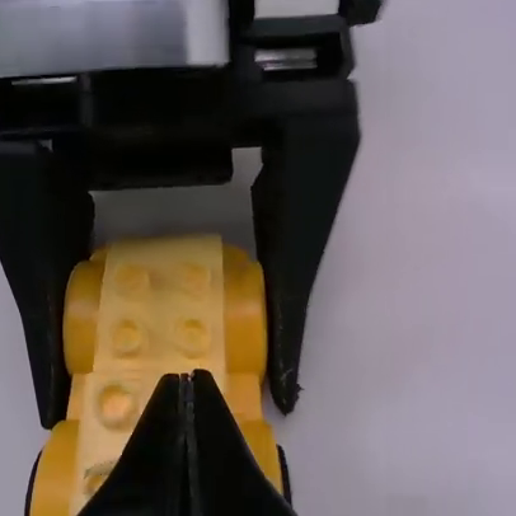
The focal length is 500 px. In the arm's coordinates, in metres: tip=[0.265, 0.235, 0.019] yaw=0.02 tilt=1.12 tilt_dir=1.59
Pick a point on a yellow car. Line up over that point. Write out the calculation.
Yellow car: at (159, 327)
Where the gripper would land: (191, 467)
Offset right in the picture ≈ -0.008 m
Offset up in the picture ≈ 0.024 m
Picture right, in the arm's axes = (cos(yaw), sin(yaw)) = (cos(0.02), sin(0.02)) = (1.000, 0.020)
Picture up, in the arm's axes = (-sin(yaw), cos(yaw)) = (-0.020, 1.000)
Move = offset right * picture right + offset up * picture up = -0.008 * (1.000, 0.020) + 0.024 * (-0.020, 1.000) = (-0.008, 0.024) m
New position = tip + move = (0.265, 0.235) + (-0.008, 0.024) = (0.257, 0.259) m
Length of the move = sqrt((-0.008)^2 + 0.024^2) = 0.025 m
Lined up before the move (within 0.02 m)? 0.025 >= 0.02, so no
